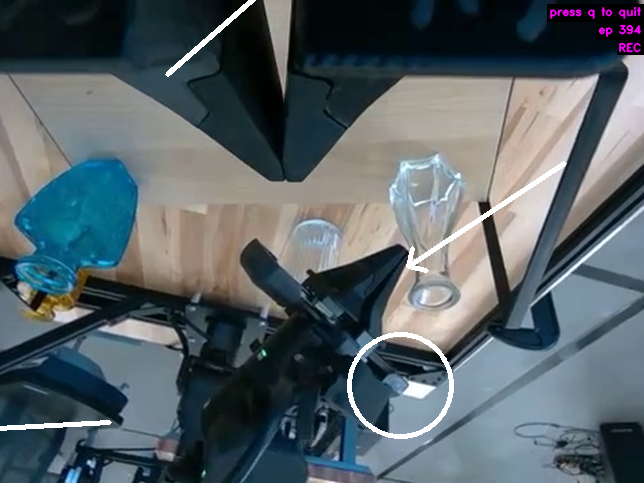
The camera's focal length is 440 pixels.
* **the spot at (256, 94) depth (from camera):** 7.7 centimetres.
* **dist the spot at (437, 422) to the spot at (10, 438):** 274.0 centimetres.
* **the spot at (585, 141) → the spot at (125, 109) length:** 34.7 centimetres.
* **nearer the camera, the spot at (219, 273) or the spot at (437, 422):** The spot at (219, 273).
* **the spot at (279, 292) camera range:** 29.8 centimetres.
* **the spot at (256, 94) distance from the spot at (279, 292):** 23.0 centimetres.
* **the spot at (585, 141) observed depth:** 19.6 centimetres.
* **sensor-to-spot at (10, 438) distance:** 207.4 centimetres.
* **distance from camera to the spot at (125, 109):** 37.3 centimetres.
